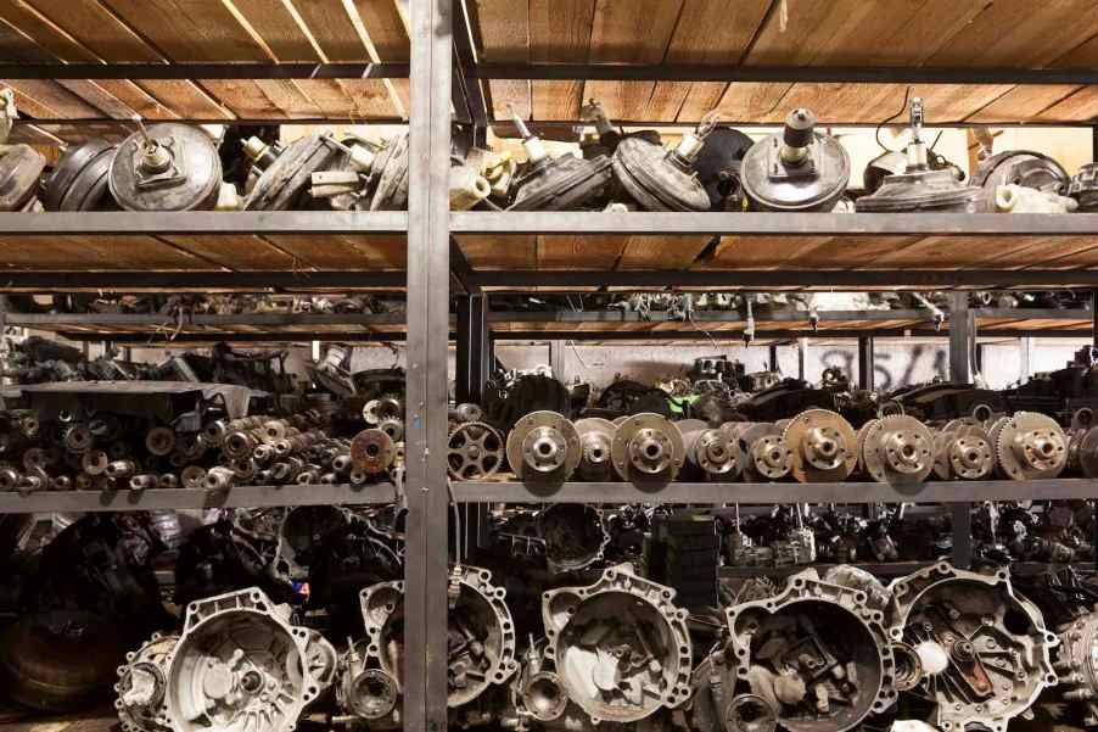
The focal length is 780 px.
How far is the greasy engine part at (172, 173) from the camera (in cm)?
241.6
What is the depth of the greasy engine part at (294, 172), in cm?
245.1
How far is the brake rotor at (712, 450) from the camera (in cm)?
254.3
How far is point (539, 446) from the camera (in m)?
2.438
